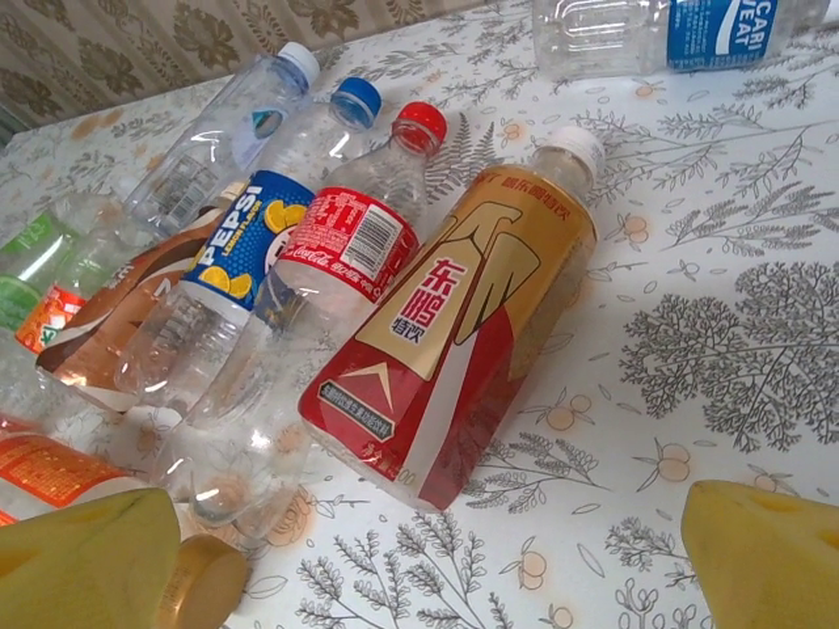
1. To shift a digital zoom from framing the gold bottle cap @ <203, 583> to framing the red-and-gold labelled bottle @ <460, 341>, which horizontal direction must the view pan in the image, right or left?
right
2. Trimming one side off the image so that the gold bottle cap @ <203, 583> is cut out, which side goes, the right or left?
left
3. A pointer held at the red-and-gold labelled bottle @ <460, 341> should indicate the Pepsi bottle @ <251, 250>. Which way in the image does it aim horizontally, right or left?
left
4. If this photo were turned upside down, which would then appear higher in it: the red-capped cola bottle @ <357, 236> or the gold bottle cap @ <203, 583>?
the gold bottle cap
